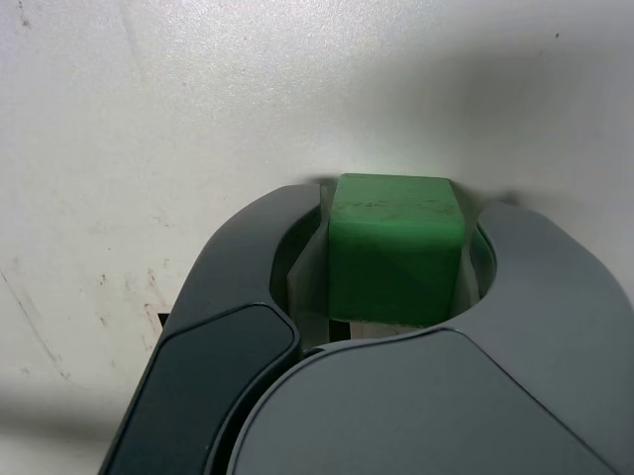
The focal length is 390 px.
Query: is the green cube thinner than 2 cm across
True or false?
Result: False.
